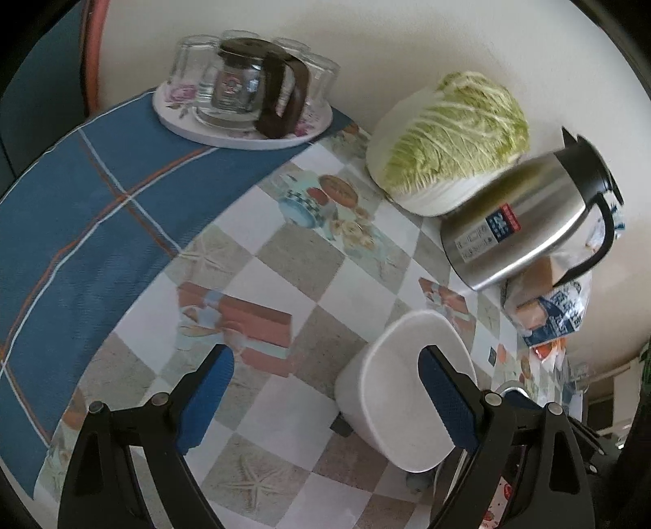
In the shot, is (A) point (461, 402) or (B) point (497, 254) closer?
(A) point (461, 402)

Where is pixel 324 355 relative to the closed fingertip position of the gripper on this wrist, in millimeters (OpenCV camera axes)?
(1, 27, 64)

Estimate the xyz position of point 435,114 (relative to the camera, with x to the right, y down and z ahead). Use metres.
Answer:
(0.110, -0.163, 0.190)

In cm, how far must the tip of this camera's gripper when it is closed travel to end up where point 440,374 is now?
6.4

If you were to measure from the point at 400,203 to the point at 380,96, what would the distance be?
215 millimetres

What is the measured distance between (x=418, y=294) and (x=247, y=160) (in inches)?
9.52

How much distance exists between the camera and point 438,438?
15.1 centimetres

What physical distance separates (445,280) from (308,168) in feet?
0.730

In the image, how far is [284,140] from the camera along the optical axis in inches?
10.22

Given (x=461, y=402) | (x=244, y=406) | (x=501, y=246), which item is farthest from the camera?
(x=501, y=246)

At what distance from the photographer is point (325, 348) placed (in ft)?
0.650

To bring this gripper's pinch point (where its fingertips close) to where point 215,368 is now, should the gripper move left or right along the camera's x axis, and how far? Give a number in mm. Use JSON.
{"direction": "left", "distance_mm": 45}

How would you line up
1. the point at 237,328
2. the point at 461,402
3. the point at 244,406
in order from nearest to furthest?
the point at 461,402, the point at 244,406, the point at 237,328

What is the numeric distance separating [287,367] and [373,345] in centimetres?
7.2

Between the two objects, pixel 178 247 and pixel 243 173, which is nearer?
pixel 178 247

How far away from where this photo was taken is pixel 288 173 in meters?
0.256

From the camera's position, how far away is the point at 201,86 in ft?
0.658

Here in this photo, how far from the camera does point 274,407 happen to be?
16.2 cm

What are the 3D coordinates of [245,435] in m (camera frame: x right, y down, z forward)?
(-0.056, 0.110, 0.145)

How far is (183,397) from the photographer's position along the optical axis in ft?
0.225

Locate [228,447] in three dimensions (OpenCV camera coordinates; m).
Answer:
(-0.067, 0.117, 0.136)

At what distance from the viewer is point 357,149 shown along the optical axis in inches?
13.26

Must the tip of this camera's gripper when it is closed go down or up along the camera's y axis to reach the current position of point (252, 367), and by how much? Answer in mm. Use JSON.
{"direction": "down", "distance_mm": 29}

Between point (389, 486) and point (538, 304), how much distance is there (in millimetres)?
341

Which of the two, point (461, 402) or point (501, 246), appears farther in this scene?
point (501, 246)

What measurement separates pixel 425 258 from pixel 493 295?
16.9 cm

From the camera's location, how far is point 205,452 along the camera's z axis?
0.127 meters
